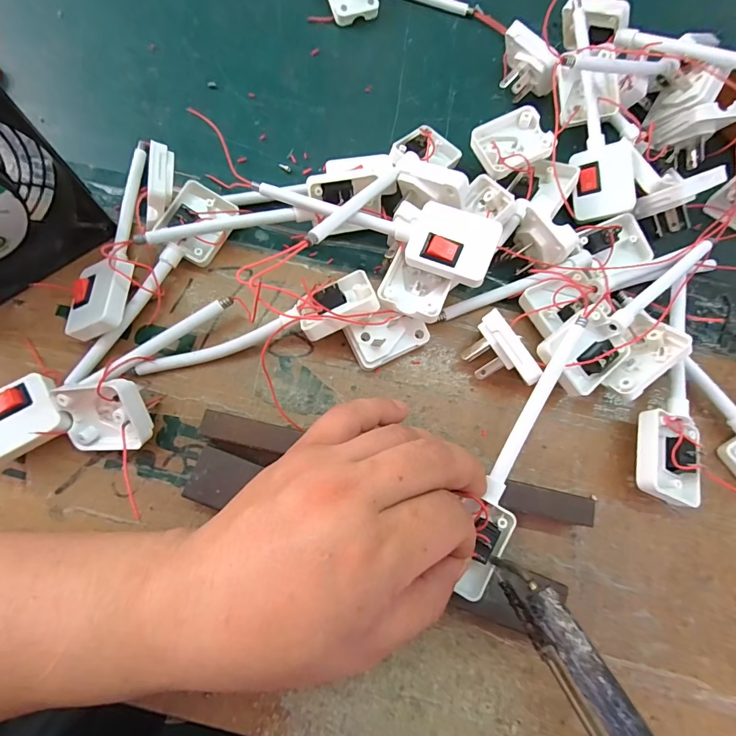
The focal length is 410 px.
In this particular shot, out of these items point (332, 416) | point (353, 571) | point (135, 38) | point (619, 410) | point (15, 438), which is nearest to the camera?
point (353, 571)

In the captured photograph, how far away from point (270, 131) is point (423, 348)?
20.7cm

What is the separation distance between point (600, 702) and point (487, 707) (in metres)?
0.092

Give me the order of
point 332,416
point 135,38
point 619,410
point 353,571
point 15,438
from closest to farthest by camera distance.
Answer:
point 353,571
point 332,416
point 15,438
point 619,410
point 135,38

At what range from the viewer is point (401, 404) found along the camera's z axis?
0.725 feet

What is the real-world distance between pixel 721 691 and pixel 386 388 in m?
0.239

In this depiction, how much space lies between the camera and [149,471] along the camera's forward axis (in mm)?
235

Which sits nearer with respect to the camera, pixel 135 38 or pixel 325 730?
pixel 325 730

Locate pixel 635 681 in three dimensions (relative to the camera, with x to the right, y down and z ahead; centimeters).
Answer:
(14.1, 16.6, 21.7)

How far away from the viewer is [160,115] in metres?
0.314

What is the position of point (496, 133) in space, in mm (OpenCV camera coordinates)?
(91, -165, 288)

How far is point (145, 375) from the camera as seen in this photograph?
0.819 ft

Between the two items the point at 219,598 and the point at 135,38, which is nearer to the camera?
the point at 219,598

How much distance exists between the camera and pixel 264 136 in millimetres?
312

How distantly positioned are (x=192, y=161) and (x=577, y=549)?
36.4 centimetres

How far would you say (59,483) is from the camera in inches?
9.11

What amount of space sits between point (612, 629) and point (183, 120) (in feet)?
1.441

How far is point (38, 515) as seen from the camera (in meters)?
0.226

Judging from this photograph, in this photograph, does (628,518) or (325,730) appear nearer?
(325,730)

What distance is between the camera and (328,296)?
9.91 inches

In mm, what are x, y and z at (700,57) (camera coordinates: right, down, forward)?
(235, -219, 289)

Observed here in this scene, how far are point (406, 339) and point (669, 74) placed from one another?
27.3cm

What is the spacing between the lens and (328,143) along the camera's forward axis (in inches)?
12.31
